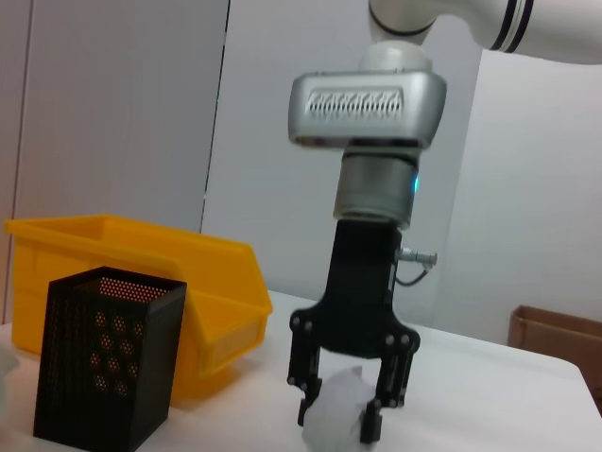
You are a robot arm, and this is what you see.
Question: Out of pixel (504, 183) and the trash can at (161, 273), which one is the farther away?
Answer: pixel (504, 183)

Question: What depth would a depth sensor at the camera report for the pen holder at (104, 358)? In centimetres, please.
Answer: 38.7

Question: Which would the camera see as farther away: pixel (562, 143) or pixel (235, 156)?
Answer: pixel (562, 143)

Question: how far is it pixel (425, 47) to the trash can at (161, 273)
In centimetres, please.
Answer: 58.1

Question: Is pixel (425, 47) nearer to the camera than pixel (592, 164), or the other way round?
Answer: pixel (425, 47)

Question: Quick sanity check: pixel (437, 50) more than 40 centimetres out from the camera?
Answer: yes

